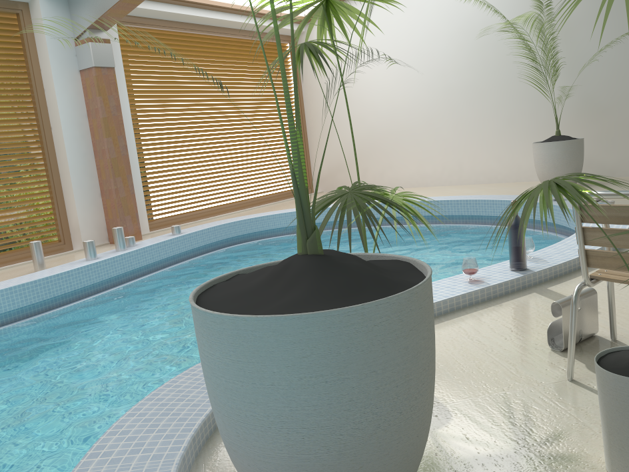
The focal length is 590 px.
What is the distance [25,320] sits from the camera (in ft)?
17.1

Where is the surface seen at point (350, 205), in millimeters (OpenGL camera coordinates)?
(128, 109, -2122)

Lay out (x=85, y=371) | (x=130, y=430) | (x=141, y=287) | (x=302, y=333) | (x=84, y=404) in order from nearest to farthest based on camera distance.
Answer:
(x=302, y=333) → (x=130, y=430) → (x=84, y=404) → (x=85, y=371) → (x=141, y=287)

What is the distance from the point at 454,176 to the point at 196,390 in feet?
27.3

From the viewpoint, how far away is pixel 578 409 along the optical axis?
80.6 inches

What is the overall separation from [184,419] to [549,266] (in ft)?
8.33

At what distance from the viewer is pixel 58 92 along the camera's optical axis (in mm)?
7101

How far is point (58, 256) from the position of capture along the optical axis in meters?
7.08

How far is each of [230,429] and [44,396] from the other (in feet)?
7.89

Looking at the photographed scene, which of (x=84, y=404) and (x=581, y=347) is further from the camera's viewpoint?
(x=84, y=404)

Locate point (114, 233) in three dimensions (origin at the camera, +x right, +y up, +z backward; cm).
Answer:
(-215, 2, -635)

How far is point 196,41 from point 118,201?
3.45 meters

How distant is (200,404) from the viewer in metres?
2.25

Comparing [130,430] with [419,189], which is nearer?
[130,430]

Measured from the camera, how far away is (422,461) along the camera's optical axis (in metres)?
1.84

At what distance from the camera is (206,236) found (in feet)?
24.8

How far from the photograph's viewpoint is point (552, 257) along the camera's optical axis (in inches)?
155

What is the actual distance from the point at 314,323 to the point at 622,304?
240cm

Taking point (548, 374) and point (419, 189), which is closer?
point (548, 374)

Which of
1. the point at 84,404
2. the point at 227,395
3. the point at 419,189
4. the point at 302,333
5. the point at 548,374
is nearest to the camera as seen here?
the point at 302,333

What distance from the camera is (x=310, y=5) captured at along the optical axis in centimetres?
264

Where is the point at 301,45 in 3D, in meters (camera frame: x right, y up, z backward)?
(-0.05, 0.72, -2.23)

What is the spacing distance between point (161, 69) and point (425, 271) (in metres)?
8.25
